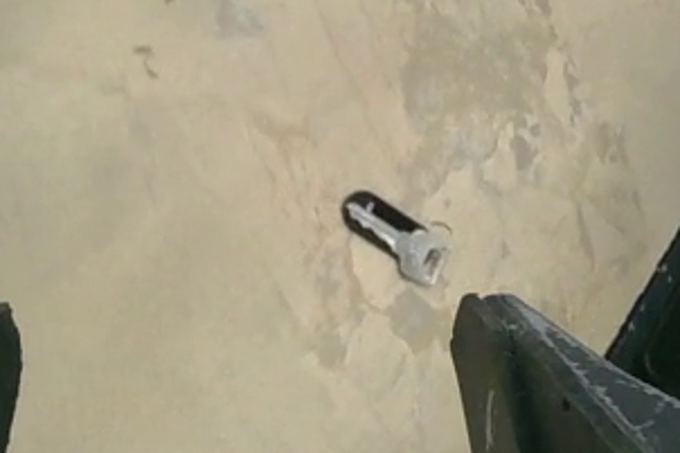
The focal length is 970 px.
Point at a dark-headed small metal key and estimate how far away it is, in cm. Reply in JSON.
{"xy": [379, 221], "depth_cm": 45.7}
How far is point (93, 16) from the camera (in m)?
0.452
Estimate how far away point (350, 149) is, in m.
0.476
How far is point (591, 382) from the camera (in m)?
0.111
